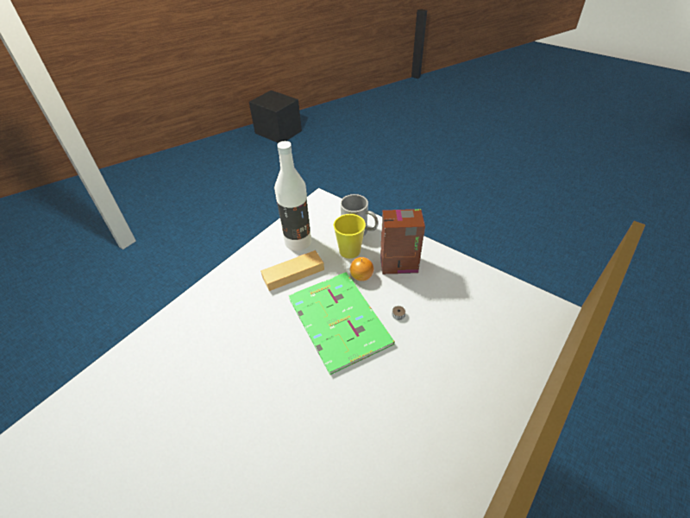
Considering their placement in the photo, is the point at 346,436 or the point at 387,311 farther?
the point at 387,311

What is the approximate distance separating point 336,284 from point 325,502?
1.569 feet

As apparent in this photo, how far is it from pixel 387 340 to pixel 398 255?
0.716 feet

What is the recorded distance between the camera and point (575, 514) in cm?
150.7

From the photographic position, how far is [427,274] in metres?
1.080

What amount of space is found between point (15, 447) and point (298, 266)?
66.7cm

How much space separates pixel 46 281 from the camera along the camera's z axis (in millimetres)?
2350

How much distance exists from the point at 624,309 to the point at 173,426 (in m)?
2.163

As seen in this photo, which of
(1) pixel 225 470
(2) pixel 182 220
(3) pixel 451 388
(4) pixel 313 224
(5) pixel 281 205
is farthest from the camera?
(2) pixel 182 220

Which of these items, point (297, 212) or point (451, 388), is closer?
point (451, 388)

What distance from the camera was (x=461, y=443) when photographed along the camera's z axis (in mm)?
788

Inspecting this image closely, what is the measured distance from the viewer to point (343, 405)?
2.773 feet

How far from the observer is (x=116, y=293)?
7.480ft

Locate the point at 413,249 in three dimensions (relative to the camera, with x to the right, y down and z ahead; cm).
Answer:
(16.5, -2.4, 102.1)

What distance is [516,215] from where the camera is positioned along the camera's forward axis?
103.83 inches

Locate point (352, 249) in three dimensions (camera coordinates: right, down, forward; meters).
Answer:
(0.019, -0.023, 1.097)

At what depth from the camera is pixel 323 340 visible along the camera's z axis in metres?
0.935
